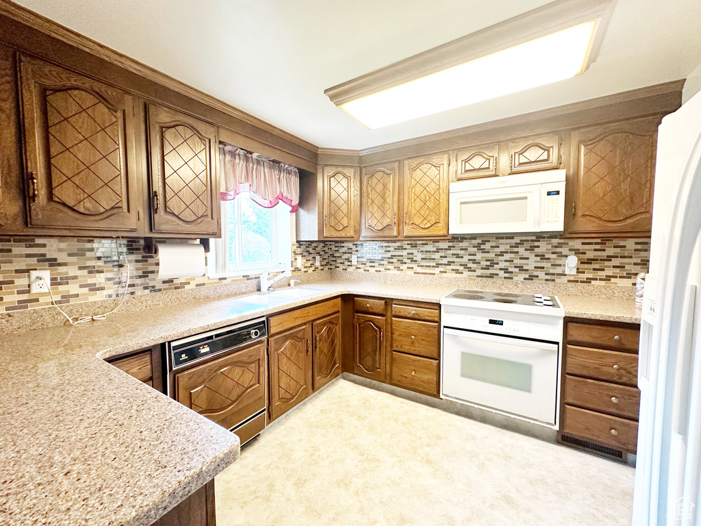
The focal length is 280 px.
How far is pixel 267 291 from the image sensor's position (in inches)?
98.7

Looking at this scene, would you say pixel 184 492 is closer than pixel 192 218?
Yes

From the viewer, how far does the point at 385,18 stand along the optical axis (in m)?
1.20

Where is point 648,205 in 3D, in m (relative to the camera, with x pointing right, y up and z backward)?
(1.88, 0.36, -1.79)

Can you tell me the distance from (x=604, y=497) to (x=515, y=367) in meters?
0.71

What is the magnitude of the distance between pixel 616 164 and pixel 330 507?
266cm

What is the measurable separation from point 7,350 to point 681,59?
3407mm

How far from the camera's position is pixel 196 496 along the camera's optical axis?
651 millimetres

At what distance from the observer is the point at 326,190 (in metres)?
2.81

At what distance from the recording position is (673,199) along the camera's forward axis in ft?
2.46

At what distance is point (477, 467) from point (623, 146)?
2216mm

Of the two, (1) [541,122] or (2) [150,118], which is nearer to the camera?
(2) [150,118]

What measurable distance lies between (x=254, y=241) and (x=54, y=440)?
83.0 inches

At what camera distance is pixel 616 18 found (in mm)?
1201

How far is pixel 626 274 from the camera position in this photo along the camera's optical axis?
203 cm

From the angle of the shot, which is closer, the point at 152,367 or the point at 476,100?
the point at 152,367

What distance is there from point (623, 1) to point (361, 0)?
103 cm

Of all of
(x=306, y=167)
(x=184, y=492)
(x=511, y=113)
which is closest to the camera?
(x=184, y=492)

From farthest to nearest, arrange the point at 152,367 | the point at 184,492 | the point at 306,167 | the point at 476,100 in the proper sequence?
the point at 306,167, the point at 476,100, the point at 152,367, the point at 184,492

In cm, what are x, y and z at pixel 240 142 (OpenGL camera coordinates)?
(-80, 87, -206)

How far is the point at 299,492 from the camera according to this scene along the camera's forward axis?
1.50 m

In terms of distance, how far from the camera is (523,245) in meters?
2.37

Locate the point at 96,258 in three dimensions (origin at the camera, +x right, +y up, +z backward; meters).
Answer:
(-1.43, 0.03, -1.61)
